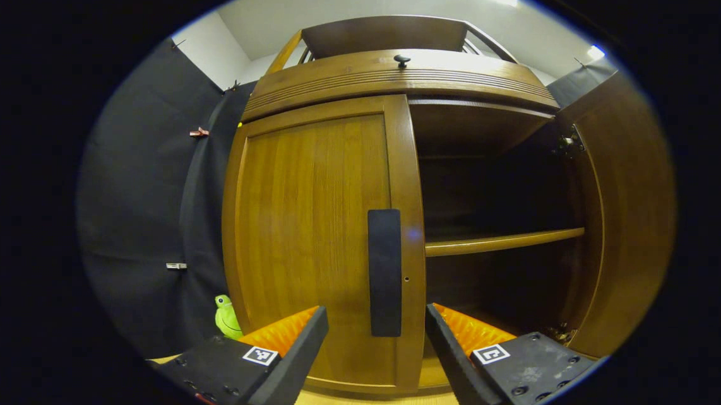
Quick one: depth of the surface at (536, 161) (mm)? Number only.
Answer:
290
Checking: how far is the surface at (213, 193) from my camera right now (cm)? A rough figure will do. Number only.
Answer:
75
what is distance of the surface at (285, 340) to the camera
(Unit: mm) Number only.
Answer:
85
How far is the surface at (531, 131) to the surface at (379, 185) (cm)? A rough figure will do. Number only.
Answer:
37
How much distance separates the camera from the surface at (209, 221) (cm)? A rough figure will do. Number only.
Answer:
73
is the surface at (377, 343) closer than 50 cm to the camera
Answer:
yep
